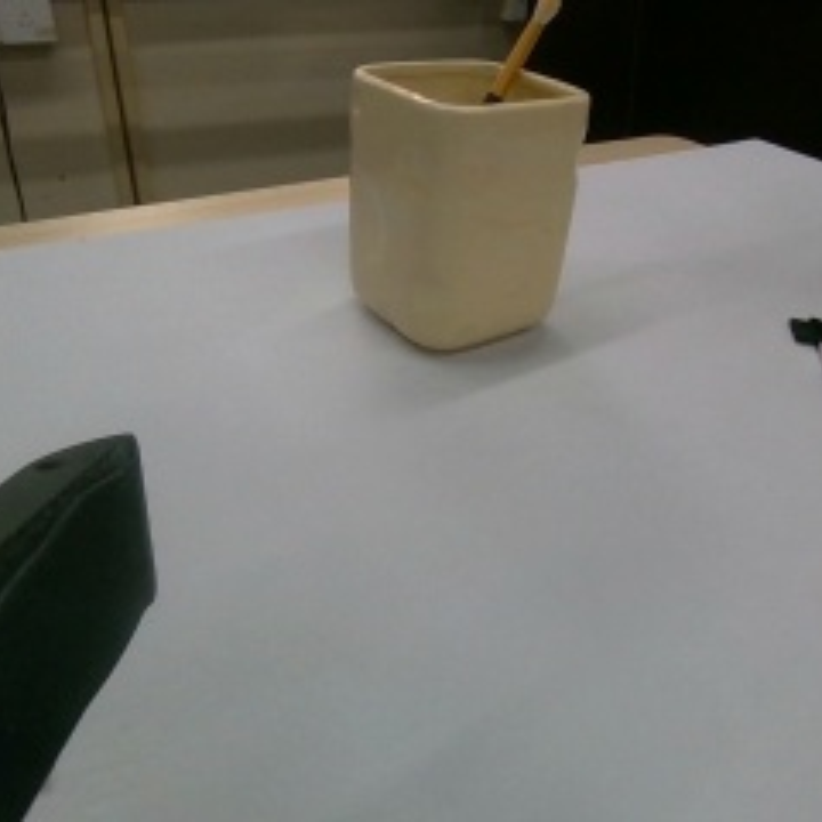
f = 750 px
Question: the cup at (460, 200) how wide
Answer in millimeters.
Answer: 97 millimeters

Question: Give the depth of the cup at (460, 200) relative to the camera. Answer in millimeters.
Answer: 293 millimeters

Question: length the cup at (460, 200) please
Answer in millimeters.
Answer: 137 millimeters

